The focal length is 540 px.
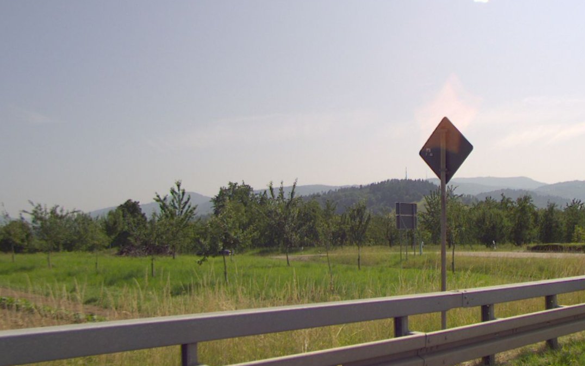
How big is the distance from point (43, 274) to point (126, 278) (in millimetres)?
6747

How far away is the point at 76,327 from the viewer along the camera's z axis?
14.3 metres

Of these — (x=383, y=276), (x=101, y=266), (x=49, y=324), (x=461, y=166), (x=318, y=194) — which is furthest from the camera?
(x=318, y=194)

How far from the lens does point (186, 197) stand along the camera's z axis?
43.2 m

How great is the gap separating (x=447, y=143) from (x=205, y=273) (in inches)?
833

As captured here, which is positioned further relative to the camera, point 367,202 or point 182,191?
point 182,191

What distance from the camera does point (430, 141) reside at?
22.4 ft

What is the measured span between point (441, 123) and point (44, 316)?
46.1 feet

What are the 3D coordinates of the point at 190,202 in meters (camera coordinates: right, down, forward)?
(-7.87, 1.47, 42.49)

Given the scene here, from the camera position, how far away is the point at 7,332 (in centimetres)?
1407

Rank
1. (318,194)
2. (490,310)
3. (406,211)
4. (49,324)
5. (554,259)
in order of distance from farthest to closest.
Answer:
(318,194) → (406,211) → (554,259) → (49,324) → (490,310)

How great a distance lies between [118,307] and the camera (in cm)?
1890

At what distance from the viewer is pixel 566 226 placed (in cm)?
6193

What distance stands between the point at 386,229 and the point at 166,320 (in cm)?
5961

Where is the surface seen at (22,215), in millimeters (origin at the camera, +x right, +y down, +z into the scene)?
(-16878, 1994, 35176)

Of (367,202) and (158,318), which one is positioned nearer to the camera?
(158,318)

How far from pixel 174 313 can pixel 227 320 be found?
8.36 feet

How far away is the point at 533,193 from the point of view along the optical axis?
59.0m

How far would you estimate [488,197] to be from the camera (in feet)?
236

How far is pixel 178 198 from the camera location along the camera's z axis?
4325cm

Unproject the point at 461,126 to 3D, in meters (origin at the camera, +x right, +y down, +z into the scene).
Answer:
(2.07, -0.67, 6.51)

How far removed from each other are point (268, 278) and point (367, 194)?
7921 millimetres

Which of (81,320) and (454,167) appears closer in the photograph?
(454,167)
